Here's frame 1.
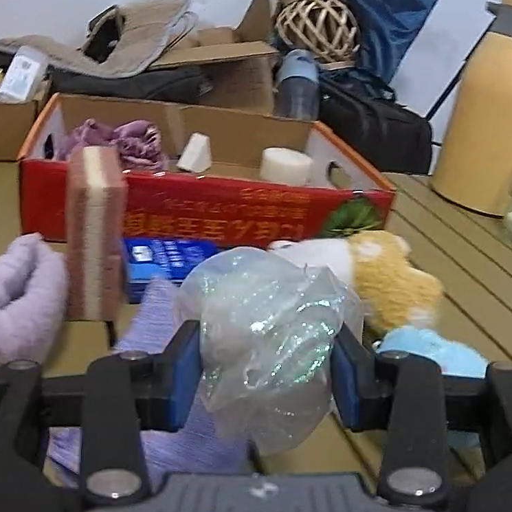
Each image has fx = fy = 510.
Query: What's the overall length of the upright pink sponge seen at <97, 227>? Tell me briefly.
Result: About 4.5 inches.
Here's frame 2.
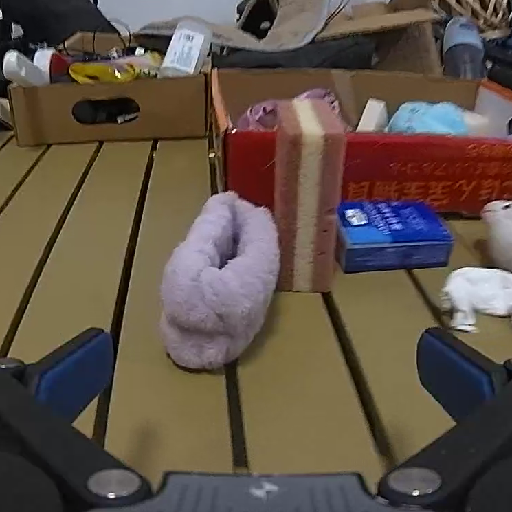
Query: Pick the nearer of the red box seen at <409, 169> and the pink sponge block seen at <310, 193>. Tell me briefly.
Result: The nearer one is the pink sponge block.
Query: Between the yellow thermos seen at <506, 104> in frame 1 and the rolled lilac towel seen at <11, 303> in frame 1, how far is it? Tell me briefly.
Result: It comes to 24.1 inches.
